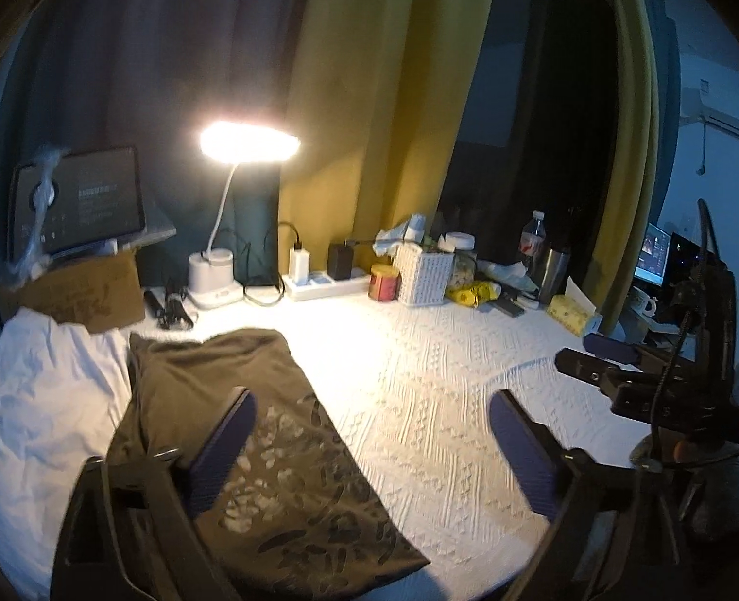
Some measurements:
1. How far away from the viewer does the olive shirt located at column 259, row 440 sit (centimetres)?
25.6
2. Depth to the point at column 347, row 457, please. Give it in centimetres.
26.3
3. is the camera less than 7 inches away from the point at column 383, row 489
No
